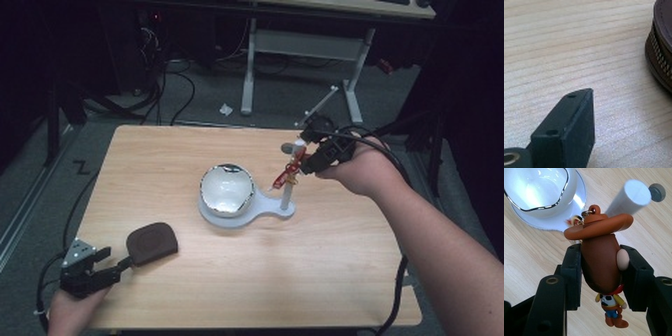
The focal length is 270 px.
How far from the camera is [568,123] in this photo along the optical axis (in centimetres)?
7.7

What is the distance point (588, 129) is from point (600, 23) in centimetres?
9.1

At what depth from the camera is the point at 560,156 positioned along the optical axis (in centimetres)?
7.1

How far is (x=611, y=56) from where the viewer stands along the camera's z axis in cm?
15.0

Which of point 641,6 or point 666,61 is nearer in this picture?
point 666,61

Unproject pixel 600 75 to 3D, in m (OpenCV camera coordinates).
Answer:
(0.007, -0.005, 0.143)

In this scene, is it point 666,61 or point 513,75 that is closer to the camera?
point 666,61

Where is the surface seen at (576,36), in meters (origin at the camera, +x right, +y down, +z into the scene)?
(-0.006, -0.028, 0.160)

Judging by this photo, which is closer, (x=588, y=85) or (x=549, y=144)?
(x=549, y=144)

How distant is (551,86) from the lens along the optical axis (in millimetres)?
140

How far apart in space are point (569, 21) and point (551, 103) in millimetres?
58

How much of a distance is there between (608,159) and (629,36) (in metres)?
0.077

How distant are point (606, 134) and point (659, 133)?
0.98 inches

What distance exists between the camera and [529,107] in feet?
0.437

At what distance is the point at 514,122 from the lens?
0.423 ft

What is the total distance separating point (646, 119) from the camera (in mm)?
127

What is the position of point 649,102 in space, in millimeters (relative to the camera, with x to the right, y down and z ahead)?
(31, 9, 132)

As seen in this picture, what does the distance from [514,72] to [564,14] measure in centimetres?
5.1

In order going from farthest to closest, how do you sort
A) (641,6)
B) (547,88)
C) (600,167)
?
(641,6) → (547,88) → (600,167)

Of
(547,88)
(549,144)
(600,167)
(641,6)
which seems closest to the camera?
(549,144)

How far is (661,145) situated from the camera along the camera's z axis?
11.9 cm

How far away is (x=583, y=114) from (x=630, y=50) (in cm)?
7.6

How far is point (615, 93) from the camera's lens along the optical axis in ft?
0.446
